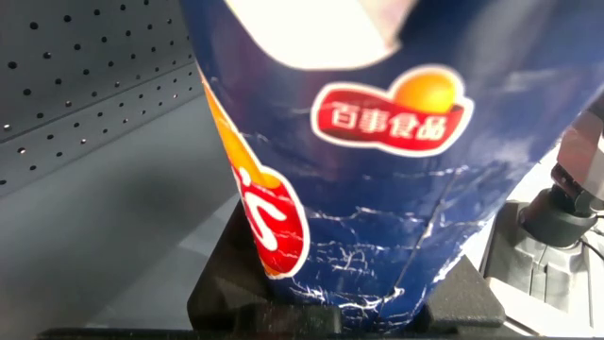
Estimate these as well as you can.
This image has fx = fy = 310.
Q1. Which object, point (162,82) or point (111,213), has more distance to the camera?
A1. Point (162,82).

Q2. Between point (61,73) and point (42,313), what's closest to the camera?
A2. Point (42,313).

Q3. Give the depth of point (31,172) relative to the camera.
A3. 293 mm.

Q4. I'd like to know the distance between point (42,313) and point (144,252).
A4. 80 mm.

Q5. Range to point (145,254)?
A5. 282 mm.

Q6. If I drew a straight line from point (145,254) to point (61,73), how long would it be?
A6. 176 mm.

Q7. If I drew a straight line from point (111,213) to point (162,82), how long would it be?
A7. 171 mm.

